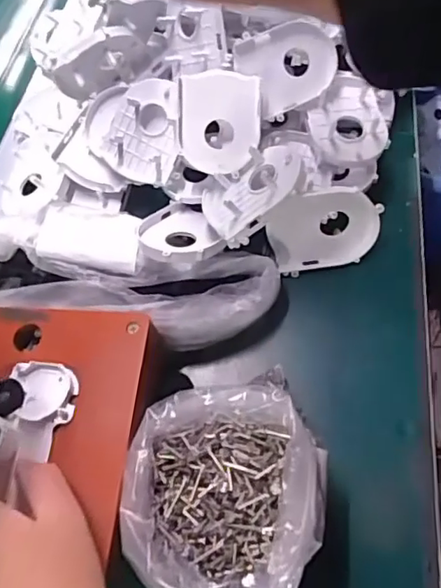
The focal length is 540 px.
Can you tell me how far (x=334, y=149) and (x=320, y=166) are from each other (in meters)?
0.02

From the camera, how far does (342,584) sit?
0.36 m

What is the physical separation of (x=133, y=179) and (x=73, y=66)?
0.362 feet

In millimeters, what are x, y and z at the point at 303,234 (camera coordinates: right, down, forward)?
(65, -47, 419)

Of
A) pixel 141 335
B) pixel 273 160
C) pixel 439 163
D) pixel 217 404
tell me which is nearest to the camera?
pixel 217 404

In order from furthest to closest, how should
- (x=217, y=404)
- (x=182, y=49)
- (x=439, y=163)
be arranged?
(x=439, y=163), (x=182, y=49), (x=217, y=404)

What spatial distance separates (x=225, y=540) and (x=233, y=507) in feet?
0.05

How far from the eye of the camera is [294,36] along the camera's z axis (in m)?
0.41

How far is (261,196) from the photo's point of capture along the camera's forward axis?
1.288 ft

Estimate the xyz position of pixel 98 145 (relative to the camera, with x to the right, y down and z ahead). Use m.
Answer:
(-0.103, -0.126, 0.449)

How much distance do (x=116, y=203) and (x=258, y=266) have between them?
0.14 m

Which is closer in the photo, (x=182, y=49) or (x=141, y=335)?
(x=141, y=335)

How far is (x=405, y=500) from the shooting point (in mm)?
377

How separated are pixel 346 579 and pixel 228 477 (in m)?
0.11

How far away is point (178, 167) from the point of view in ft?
1.46

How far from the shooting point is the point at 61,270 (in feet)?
1.39

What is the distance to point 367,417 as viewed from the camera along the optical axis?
40.3 cm

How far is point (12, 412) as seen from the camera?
1.102 ft

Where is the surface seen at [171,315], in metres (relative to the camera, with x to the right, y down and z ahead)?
(-0.033, 0.012, 0.381)

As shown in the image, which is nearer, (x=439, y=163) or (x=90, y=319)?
(x=90, y=319)

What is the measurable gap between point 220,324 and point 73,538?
15.3cm

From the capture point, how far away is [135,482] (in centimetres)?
31.6

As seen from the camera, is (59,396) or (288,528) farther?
(59,396)
